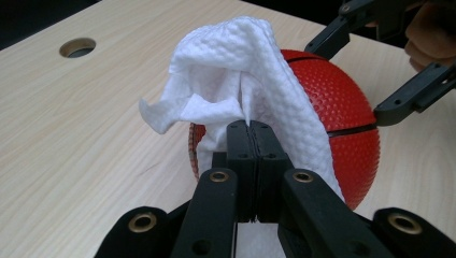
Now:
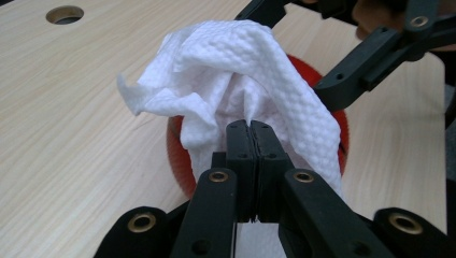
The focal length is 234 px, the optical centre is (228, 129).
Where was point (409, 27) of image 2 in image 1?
moved
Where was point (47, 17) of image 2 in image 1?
[61, 51]
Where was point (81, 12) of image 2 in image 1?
[93, 43]
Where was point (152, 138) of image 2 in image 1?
[157, 185]
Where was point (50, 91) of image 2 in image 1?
[55, 132]
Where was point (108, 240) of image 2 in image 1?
on the gripper
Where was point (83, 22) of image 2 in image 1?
[94, 54]
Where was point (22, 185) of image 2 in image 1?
[15, 244]
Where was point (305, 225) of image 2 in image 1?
on the gripper
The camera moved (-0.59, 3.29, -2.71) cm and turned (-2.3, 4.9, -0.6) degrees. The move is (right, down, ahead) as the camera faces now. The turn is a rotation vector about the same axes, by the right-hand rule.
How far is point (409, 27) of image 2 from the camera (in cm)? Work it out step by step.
Same point in image 1: it moved, so can't triangulate
Depth ~ 10.1 cm
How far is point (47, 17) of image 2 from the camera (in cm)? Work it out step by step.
Same point in image 1: (61, 51)
Lens distortion: small
Corrected for the turn = (61, 51) rotated by (2.3, -4.9, 0.6) degrees = (27, 33)
Disparity in x = 27 - 47 = -20 px
Pixels from centre = 27 - 228 = -201 px
Depth = (focal length * move right - pixels from centre * move ahead) / disparity = (234 * (-0.59) - (-201) * (-2.71)) / (-20) = (-138.06 - 544.71) / (-20) = -682.77 / (-20) = 34.1 cm
